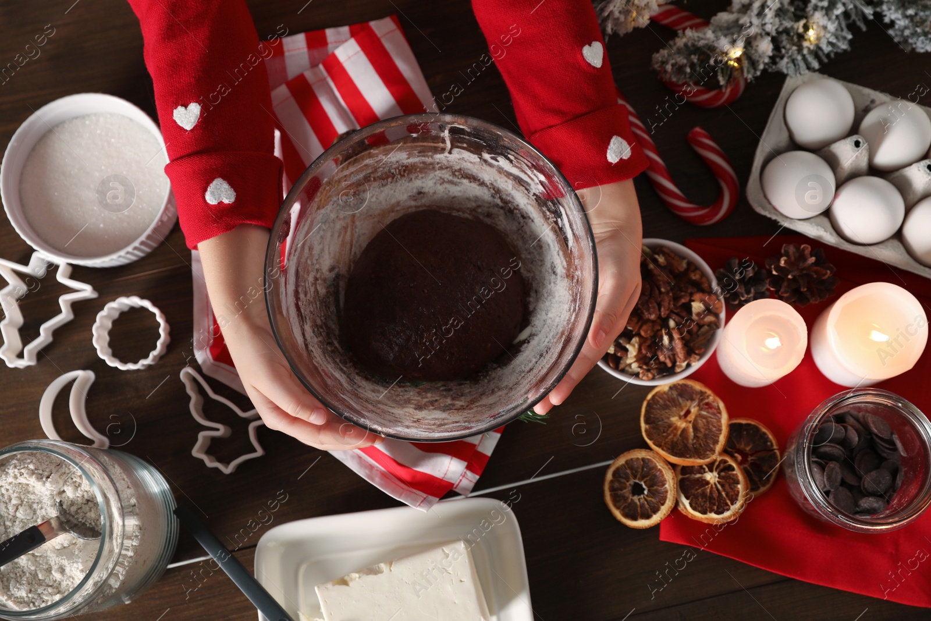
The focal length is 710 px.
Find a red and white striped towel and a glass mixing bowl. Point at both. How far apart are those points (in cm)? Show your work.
Red and white striped towel: pixel (307, 127), depth ≈ 59.0 cm
Glass mixing bowl: pixel (449, 186), depth ≈ 47.5 cm
Difference in the image plane ≈ 13.9 cm
Depth difference = 59.0 - 47.5 = 11.5 cm
Distance = √(difference in the image plane² + depth difference²) = √(13.9² + 11.5²) = 18.0 cm
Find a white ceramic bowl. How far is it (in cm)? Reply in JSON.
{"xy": [713, 338], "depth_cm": 54.8}
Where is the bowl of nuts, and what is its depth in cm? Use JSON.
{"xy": [668, 318], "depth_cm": 55.2}
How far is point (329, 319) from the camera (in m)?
0.46
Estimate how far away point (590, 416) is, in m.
0.57
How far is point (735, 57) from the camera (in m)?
0.56
